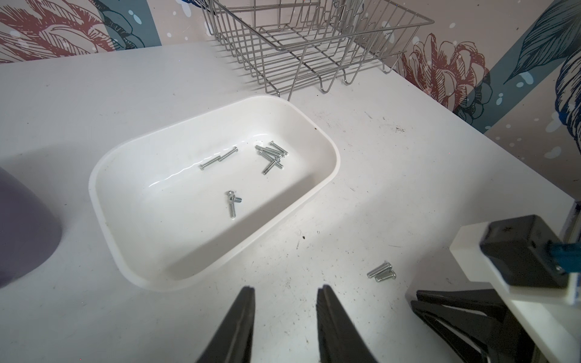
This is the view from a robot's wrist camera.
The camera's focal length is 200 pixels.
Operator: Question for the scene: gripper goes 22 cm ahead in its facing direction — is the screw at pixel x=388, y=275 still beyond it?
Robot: no
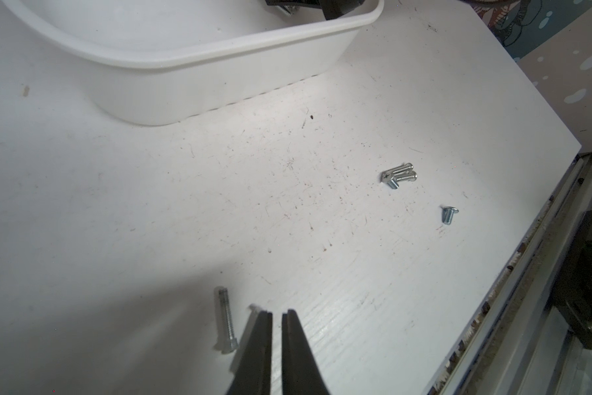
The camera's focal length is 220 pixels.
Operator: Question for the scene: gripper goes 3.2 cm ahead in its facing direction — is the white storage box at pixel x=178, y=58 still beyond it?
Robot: yes
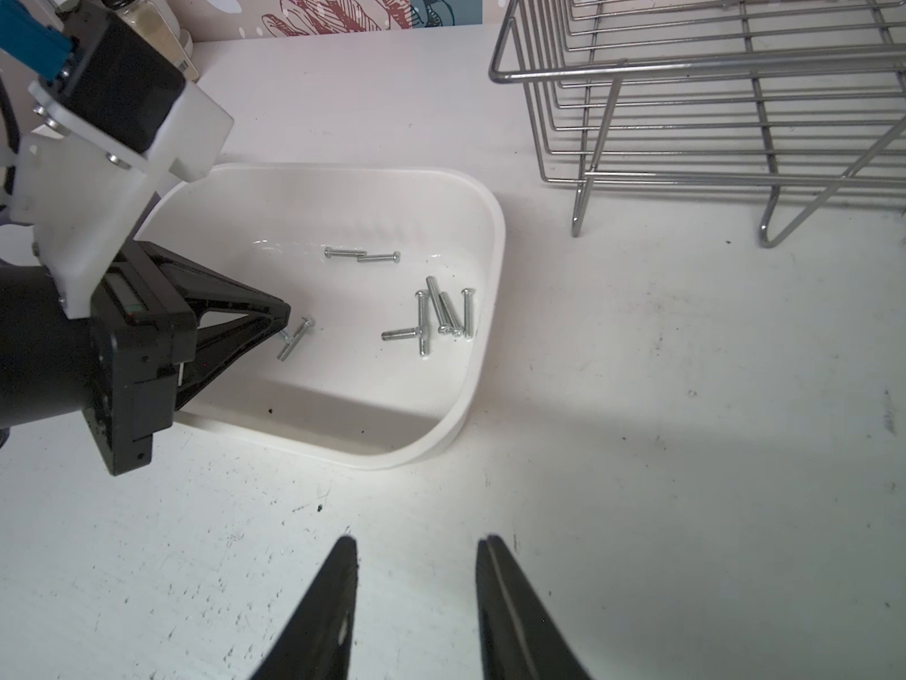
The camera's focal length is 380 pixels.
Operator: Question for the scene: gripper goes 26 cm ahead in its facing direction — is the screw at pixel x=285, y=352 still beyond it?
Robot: no
